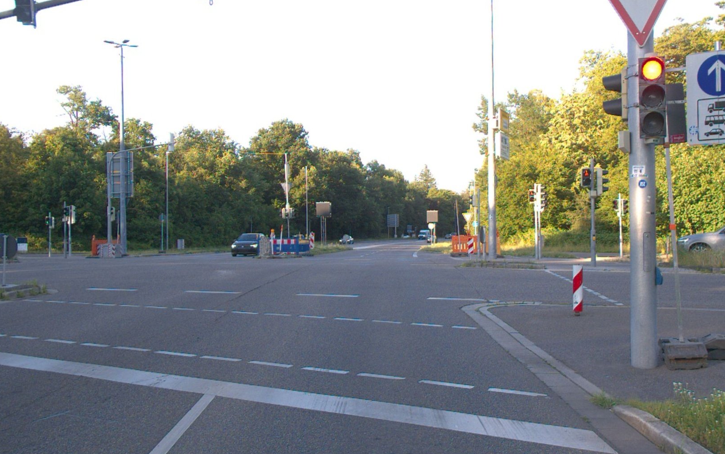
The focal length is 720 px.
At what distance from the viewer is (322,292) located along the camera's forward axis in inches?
651

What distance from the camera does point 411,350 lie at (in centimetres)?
892

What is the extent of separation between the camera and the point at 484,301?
563 inches

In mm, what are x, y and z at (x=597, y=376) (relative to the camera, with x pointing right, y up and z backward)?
(2417, -1459, -7346)

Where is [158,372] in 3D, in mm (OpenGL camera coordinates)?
(-2167, -1467, -7764)

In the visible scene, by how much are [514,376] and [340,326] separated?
411 cm

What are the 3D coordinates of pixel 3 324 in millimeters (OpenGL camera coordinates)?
(-5748, -1489, -11803)

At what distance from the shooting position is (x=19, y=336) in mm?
10364

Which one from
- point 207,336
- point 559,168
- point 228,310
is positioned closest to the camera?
point 207,336

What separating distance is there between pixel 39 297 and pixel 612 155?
52.2 metres

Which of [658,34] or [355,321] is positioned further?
[355,321]

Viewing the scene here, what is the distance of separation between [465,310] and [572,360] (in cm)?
457

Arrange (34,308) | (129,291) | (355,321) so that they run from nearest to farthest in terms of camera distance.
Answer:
(355,321), (34,308), (129,291)

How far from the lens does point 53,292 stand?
18175 mm

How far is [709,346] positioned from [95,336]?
26.2 feet

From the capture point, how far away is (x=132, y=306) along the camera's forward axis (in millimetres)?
14317

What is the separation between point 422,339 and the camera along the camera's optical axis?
971 centimetres

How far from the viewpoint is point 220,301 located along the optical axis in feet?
49.6

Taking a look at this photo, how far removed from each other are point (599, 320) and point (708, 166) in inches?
1461

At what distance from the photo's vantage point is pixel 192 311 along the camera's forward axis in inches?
521

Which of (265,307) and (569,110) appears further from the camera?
(569,110)

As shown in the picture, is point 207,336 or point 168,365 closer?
point 168,365

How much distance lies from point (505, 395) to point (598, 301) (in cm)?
805
